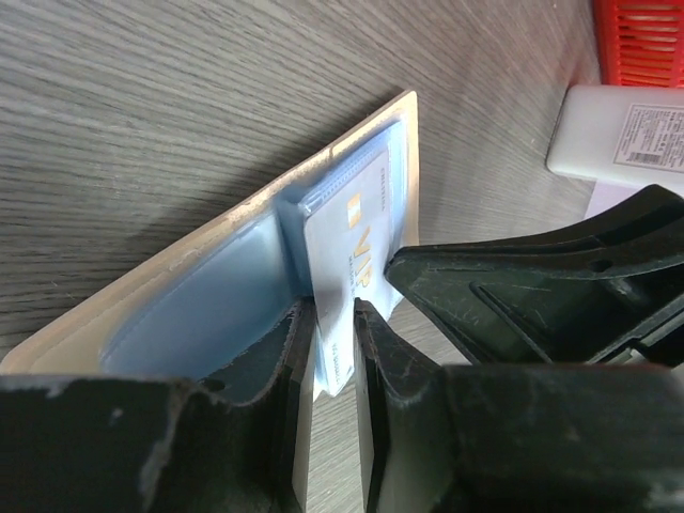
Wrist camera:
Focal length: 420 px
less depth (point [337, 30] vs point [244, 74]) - Point [244, 74].
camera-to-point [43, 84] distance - 81 mm.
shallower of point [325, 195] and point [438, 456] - Point [438, 456].
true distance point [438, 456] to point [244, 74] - 109 mm.
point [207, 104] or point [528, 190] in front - Point [207, 104].
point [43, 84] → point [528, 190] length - 349 mm.
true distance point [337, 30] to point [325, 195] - 57 mm.
